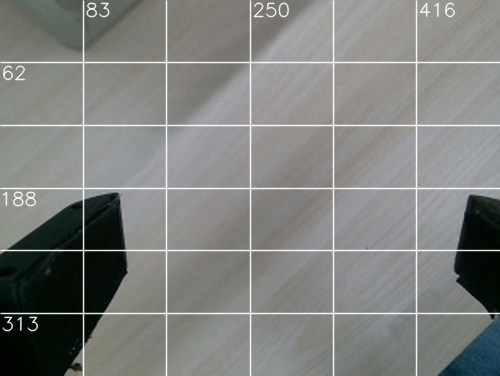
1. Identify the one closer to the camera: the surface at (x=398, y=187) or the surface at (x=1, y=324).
The surface at (x=1, y=324) is in front.
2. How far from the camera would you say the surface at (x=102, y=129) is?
It's 24.3 cm away.
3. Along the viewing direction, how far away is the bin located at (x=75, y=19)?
Roughly 22.1 cm.
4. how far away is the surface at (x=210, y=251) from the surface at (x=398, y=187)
Roughly 13.3 cm.
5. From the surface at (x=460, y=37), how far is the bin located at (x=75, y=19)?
Roughly 25.6 cm in a straight line.
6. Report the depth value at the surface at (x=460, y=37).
Roughly 22.5 cm from the viewpoint.
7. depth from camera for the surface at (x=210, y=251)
22.8 cm from the camera.
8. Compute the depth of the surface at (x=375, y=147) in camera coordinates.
Estimated at 22.4 cm.
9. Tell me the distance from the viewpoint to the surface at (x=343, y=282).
21.9 cm from the camera.
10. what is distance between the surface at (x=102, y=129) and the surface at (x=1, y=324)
My estimate is 20.4 cm.
